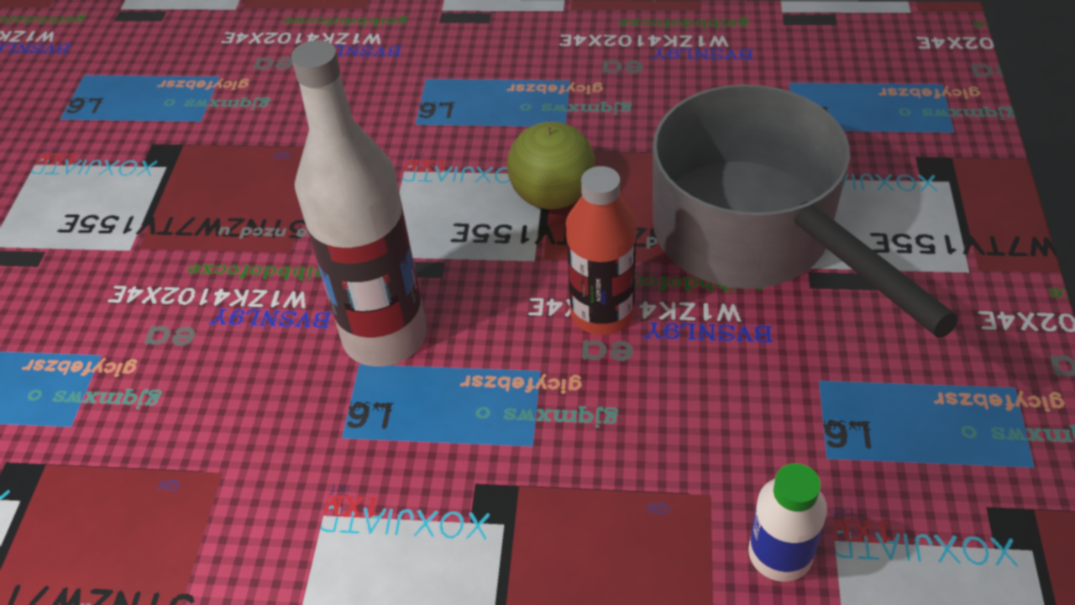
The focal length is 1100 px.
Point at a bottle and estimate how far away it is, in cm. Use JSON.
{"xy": [788, 523], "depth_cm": 74.8}
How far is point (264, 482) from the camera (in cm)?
88.0
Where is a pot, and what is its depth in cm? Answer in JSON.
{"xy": [764, 173], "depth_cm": 107.3}
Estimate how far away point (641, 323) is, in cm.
96.5
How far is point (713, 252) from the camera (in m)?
0.96
